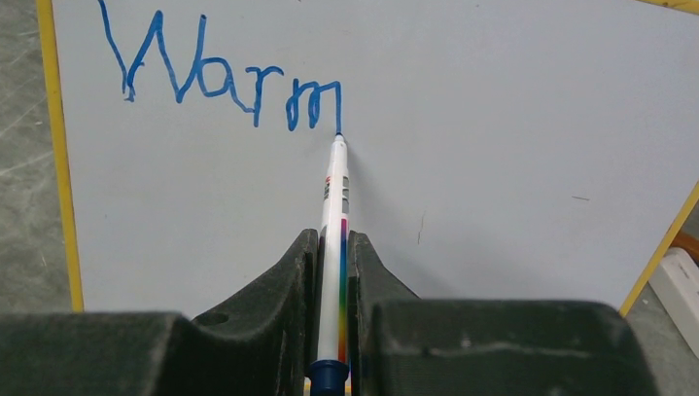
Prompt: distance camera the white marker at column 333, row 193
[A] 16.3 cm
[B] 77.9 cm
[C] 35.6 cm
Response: A

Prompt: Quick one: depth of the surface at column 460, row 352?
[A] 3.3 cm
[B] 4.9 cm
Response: A

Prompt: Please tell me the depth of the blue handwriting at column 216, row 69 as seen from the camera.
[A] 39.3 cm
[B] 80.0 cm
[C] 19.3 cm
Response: C

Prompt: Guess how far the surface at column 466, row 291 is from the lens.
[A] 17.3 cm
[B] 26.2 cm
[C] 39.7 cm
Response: B

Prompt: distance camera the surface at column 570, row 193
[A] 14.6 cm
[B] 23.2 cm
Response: B

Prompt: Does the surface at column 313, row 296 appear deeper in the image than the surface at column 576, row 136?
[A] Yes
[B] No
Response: B

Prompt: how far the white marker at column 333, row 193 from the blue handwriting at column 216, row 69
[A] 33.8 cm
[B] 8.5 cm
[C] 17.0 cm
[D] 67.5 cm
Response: B

